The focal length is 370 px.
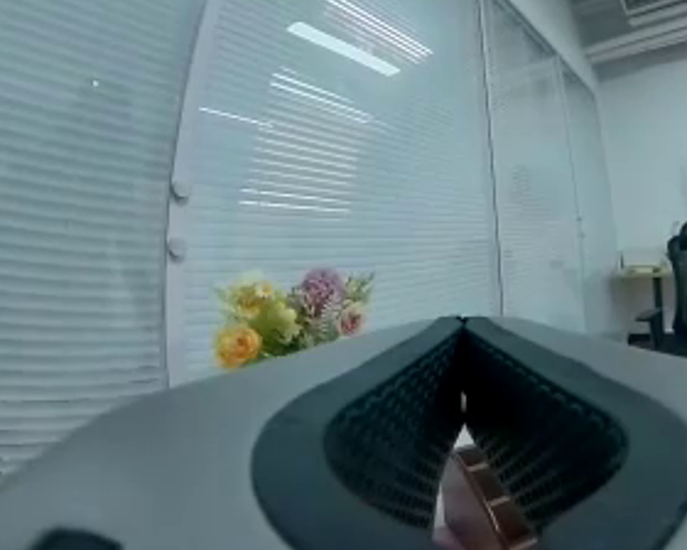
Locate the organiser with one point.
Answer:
(494, 524)

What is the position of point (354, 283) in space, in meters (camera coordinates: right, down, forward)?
(0.017, 0.014, 0.609)

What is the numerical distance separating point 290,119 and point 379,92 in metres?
0.291

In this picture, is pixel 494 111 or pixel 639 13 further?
pixel 639 13

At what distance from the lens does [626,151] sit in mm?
2243

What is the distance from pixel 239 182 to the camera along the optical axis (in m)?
0.713

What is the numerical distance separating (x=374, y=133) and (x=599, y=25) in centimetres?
268.6

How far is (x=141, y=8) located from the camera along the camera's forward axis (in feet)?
1.777

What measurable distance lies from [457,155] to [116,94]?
3.126 ft

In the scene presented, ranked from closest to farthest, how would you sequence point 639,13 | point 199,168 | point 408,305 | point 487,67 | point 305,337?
point 305,337
point 199,168
point 408,305
point 487,67
point 639,13

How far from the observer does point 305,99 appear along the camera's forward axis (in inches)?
30.52

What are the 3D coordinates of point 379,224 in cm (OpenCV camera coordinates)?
(8.7, -12.3, 94.1)

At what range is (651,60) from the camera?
1.926m

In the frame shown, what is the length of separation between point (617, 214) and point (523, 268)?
1735 millimetres

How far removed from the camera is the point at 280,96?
0.740 metres

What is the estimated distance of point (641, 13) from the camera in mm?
1615

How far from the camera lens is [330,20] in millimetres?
781

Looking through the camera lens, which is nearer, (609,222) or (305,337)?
(305,337)
